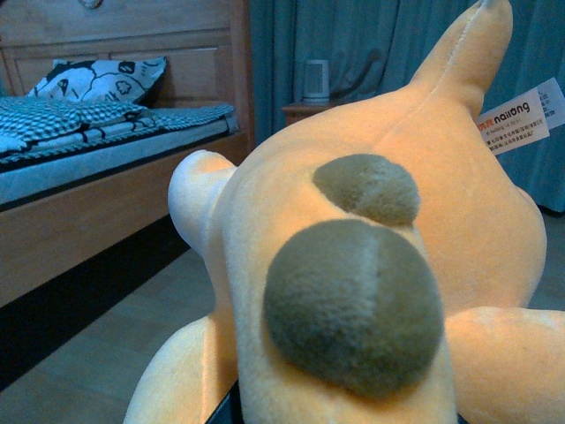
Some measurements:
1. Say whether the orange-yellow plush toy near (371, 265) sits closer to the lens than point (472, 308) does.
Yes
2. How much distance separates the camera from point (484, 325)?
103 millimeters
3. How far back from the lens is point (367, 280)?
54 millimeters
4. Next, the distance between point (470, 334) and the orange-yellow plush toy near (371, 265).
67 millimeters
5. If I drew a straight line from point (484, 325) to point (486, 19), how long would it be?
124 millimeters
